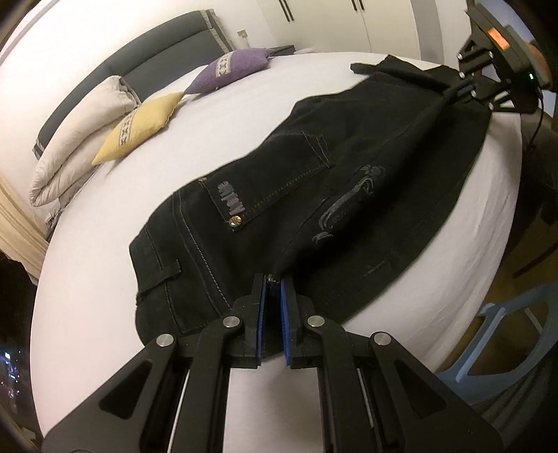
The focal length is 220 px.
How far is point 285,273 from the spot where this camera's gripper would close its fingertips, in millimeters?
10

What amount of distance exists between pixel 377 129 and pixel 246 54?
88.0 cm

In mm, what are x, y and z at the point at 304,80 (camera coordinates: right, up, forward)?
(81, 390, 480)

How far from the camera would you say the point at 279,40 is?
171.8cm

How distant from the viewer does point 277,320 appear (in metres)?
0.128

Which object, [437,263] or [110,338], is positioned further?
[110,338]

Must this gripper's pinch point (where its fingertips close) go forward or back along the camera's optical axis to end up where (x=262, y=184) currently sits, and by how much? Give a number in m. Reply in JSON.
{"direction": "forward", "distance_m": 0.062}

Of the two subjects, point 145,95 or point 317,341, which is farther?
point 145,95

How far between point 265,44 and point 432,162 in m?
2.446

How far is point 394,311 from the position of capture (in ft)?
0.391

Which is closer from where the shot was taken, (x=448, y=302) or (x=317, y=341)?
(x=317, y=341)

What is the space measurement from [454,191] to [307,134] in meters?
0.166

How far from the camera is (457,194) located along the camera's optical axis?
137 millimetres

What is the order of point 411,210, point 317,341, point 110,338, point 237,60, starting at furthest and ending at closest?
1. point 237,60
2. point 110,338
3. point 411,210
4. point 317,341

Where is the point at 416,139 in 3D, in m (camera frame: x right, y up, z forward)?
(0.133, 0.081, 0.159)

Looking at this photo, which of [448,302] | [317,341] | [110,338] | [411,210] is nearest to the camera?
[317,341]

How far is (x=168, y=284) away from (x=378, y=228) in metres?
0.178

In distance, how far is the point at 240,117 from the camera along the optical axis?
0.440 m

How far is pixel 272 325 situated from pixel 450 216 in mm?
157

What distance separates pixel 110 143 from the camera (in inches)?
25.55

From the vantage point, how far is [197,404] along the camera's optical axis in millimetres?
40

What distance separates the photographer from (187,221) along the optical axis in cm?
19.0

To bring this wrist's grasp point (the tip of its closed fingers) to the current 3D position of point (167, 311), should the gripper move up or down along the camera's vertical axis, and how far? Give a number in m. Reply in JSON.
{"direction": "down", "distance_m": 0.036}

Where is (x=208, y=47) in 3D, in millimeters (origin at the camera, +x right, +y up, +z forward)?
(-580, 1587, 1366)

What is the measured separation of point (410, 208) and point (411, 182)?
1.00 inches

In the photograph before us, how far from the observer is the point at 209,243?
0.176m

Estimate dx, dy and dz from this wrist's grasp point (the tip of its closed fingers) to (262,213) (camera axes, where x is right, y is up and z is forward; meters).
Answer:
(-0.009, 0.046, 0.048)
